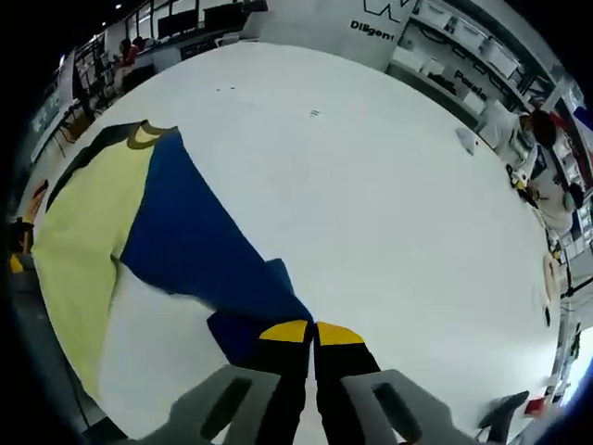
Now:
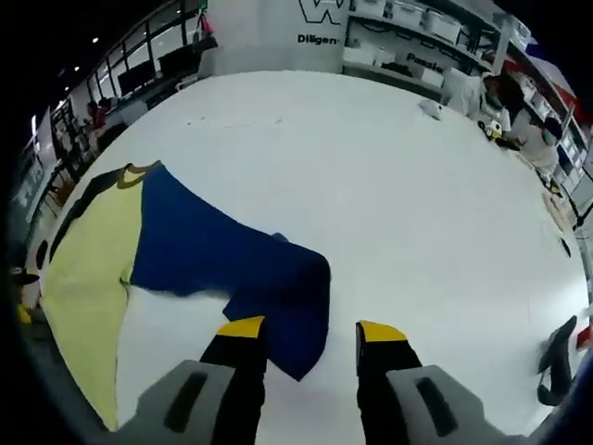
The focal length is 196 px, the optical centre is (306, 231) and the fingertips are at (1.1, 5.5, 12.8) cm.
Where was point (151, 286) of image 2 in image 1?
[140, 270]
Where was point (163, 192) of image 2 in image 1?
[172, 166]
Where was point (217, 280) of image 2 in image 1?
[203, 287]
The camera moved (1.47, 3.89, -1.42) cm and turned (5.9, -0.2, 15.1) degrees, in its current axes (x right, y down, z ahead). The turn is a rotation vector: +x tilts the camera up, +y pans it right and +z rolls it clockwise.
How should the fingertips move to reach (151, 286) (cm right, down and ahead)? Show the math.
Match in image 1: (140, 270)
Lens distortion: too large to triangulate
Depth by eye ≈ 14.8 cm
Right of the camera ≈ -15.9 cm
Down from the camera ≈ 5.6 cm
Offset = (right, down, depth) - fingertips = (-15.9, 5.6, 14.8) - (1.1, 5.5, 12.8) = (-17.0, 0.1, 2.0) cm
Is that point where the fingertips would close? no
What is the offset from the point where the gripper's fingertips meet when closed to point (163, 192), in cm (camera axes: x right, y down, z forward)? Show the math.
Match in image 1: (172, 166)
Lens distortion: too large to triangulate
Depth by eye ≈ 21.9 cm
Right of the camera ≈ -20.4 cm
Down from the camera ≈ -5.6 cm
Offset = (right, down, depth) - fingertips = (-20.4, -5.6, 21.9) - (1.1, 5.5, 12.8) = (-21.5, -11.1, 9.1) cm
Is that point where the fingertips would close? no
